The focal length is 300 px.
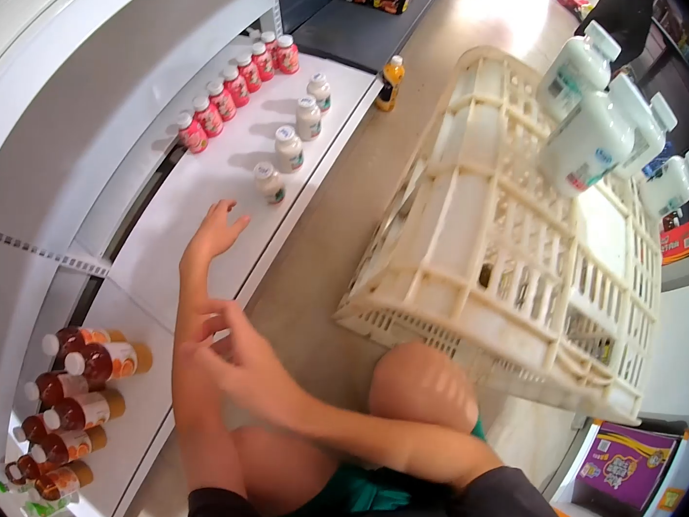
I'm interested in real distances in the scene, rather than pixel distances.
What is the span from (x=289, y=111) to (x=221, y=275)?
0.451 meters

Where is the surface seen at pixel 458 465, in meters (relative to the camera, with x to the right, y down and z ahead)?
(0.133, 0.219, 0.248)

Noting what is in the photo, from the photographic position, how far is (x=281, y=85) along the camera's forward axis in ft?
2.492

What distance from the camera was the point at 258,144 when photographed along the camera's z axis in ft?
2.241

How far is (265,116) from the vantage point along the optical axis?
2.323 ft

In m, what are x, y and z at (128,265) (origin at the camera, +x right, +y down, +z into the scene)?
(-0.526, 0.019, 0.596)

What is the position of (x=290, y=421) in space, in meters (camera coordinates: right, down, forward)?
(-0.040, 0.135, 0.218)

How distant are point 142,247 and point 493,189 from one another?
2.412ft

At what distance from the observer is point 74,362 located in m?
0.325

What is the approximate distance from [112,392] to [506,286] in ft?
2.531

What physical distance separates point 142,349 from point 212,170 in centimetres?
46.7

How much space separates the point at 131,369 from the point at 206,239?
34.3cm

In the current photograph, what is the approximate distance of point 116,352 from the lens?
1.416 feet

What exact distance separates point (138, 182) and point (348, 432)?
0.794 m

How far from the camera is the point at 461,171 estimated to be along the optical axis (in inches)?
8.63

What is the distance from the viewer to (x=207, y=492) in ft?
0.776

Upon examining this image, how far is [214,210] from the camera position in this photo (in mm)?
477

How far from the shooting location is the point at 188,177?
0.668 meters
